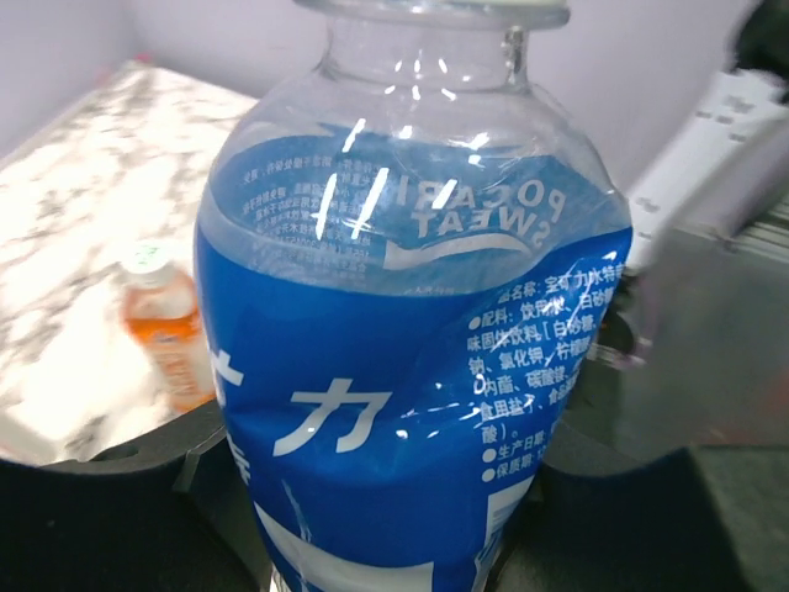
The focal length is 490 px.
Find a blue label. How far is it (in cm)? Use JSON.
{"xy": [390, 418], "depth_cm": 6.3}
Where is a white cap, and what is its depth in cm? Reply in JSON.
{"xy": [149, 268], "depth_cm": 32.8}
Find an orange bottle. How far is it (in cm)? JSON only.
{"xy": [160, 311], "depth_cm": 35.8}
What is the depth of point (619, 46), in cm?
63.9
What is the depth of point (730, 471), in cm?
3.3
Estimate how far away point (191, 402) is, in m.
0.467
